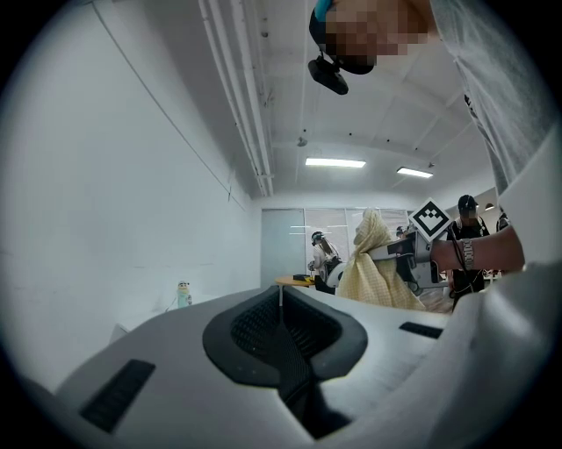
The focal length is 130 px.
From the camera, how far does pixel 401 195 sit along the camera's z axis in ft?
10.945

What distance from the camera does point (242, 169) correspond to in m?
2.748

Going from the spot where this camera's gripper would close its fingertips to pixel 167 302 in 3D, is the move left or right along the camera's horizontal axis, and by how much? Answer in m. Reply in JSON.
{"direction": "left", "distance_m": 0.857}

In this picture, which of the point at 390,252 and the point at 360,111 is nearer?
the point at 390,252

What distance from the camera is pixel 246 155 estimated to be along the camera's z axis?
271.0 centimetres

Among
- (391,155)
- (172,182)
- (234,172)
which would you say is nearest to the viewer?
(172,182)

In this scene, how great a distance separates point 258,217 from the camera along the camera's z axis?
10.928 feet

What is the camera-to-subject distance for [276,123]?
245.3 centimetres

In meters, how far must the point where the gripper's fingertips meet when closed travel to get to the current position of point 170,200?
1.187

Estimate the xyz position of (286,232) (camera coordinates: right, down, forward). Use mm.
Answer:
(179, 259, 3247)

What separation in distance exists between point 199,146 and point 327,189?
3.162 m

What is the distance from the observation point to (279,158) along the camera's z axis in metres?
3.225

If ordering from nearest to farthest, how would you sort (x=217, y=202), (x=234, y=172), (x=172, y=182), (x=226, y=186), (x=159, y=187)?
1. (x=159, y=187)
2. (x=172, y=182)
3. (x=217, y=202)
4. (x=226, y=186)
5. (x=234, y=172)

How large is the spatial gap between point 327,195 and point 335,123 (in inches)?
70.80

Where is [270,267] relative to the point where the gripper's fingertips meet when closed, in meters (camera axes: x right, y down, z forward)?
(-0.231, 1.012, 2.941)

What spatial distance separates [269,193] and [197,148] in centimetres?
232.5

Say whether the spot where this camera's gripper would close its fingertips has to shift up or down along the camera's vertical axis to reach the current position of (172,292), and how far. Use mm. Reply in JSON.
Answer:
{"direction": "down", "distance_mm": 505}

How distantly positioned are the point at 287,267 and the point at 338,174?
2.937 meters

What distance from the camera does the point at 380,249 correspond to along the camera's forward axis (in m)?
0.244

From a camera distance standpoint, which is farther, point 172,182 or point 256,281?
point 256,281

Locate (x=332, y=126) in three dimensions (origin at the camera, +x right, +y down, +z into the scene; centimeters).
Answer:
(116.7, -211.5, 243.7)

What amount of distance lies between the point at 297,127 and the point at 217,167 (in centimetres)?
203.9

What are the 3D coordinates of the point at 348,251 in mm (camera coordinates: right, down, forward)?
(1737, 733, 3093)

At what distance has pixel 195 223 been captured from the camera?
3.965 ft

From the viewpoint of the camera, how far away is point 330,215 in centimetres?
332.8

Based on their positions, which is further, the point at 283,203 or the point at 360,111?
the point at 283,203

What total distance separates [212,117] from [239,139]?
36.65 inches
